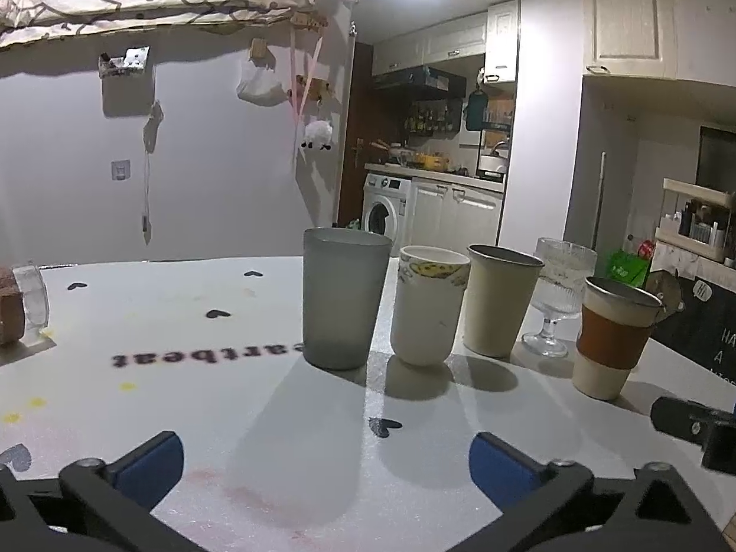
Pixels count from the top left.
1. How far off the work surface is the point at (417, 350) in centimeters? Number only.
1.7
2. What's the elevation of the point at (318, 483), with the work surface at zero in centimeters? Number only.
0.0
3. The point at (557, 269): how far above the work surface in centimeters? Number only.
9.8
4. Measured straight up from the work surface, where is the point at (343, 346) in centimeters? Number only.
2.1
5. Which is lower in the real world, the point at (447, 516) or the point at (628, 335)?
point at (447, 516)
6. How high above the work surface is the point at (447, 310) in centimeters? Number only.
6.0
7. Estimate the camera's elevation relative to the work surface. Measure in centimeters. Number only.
17.4
